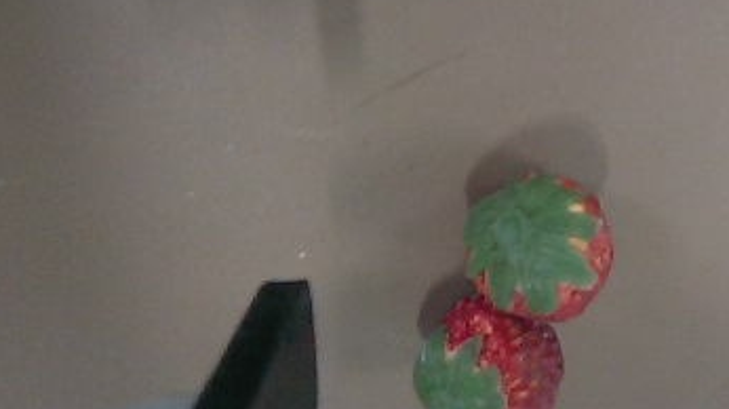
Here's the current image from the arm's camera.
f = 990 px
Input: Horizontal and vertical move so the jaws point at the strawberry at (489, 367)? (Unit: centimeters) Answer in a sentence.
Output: Depth aside, aligning with the strawberry at (489, 367) needs a move of 1.8cm to the left and 3.5cm down.
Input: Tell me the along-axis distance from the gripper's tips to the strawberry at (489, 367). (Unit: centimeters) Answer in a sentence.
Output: The approach-axis offset between the TCP and the strawberry at (489, 367) is 4.5cm.
